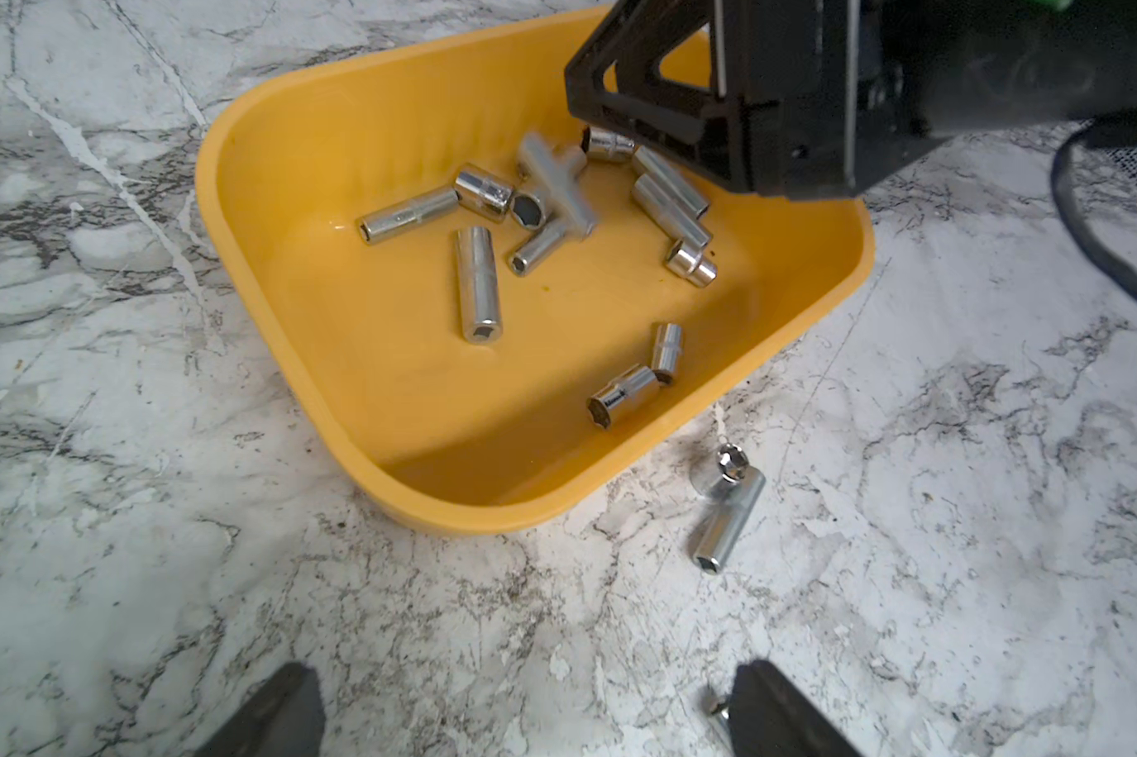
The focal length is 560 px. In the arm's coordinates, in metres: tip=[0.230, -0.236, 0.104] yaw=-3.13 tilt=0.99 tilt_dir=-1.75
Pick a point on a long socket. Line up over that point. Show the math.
Long socket: at (728, 524)
Where the gripper would land: (437, 687)
Offset right in the image ≈ 0.108 m
Offset up in the image ≈ 0.052 m
Image right, in the arm's axes = (cos(yaw), sin(yaw)) = (cos(-3.13), sin(-3.13)) = (-1.000, -0.012)
Image up, in the arm's axes = (-sin(yaw), cos(yaw)) = (0.012, -1.000)
Move = offset right × image right + offset up × image up = 0.108 × (-1.000, -0.012) + 0.052 × (0.012, -1.000) = (-0.107, -0.053) m
Target = tip + move = (0.230, -0.236) + (-0.107, -0.053) = (0.123, -0.289) m
Distance to move = √((-0.107)² + (-0.053)²) = 0.119 m
Lined up before moving (within 0.02 m)? 0.119 ≥ 0.02, so no
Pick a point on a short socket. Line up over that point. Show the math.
Short socket: at (728, 462)
Where the gripper would land: (437, 687)
Offset right in the image ≈ 0.107 m
Offset up in the image ≈ 0.073 m
Image right, in the arm's axes = (cos(yaw), sin(yaw)) = (cos(-3.13), sin(-3.13)) = (-1.000, -0.012)
Image up, in the arm's axes = (-sin(yaw), cos(yaw)) = (0.012, -1.000)
Move = offset right × image right + offset up × image up = 0.107 × (-1.000, -0.012) + 0.073 × (0.012, -1.000) = (-0.106, -0.074) m
Target = tip + move = (0.230, -0.236) + (-0.106, -0.074) = (0.124, -0.310) m
Distance to move = √((-0.106)² + (-0.074)²) = 0.129 m
Lined up before moving (within 0.02 m)? 0.129 ≥ 0.02, so no
